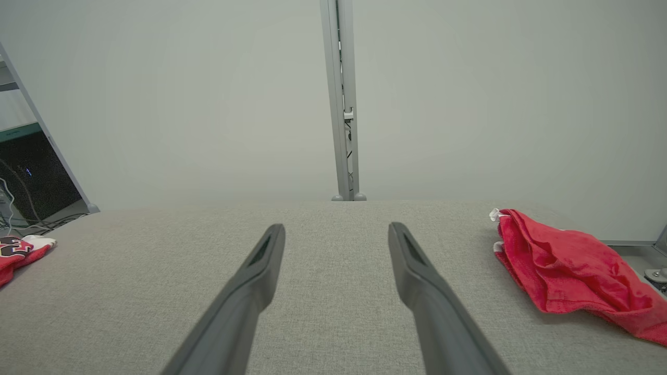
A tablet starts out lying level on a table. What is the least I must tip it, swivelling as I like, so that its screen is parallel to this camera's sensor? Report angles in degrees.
66°
